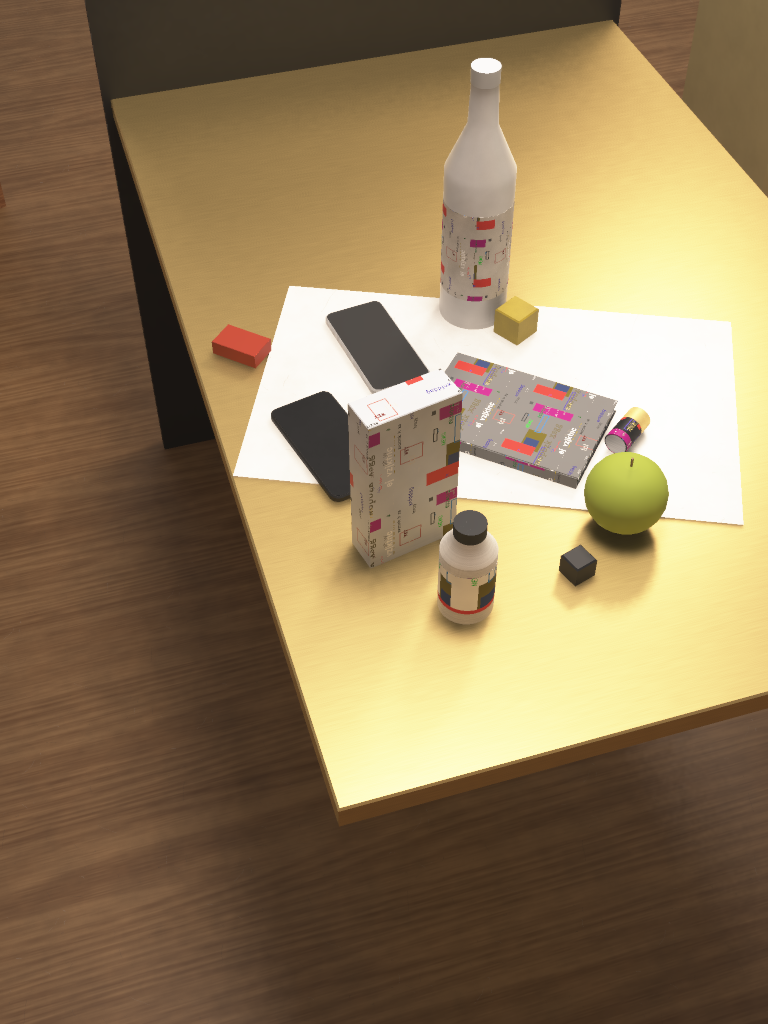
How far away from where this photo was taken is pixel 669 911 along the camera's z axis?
174.8 centimetres

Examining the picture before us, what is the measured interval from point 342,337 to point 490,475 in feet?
0.844

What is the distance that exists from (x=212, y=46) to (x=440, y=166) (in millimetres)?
378

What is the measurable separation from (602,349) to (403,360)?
0.223 m

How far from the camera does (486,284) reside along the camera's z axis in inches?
57.23

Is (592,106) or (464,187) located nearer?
(464,187)

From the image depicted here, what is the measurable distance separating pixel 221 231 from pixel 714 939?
109.8cm

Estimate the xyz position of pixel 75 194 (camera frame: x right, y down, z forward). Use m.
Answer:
(-0.664, -0.684, 2.866)

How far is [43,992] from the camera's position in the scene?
1.678m

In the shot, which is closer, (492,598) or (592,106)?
(492,598)

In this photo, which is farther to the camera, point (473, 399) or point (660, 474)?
point (473, 399)

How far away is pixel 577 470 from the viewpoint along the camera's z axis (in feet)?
4.352

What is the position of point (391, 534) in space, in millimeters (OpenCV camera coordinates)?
(7, 21, 1243)

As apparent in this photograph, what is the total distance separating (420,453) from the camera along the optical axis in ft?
3.888

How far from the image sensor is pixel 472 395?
140.2 cm

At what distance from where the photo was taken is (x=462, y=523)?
1.154 metres

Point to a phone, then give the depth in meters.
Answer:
(375, 345), 1.468 meters

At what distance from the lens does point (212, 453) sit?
232.9cm
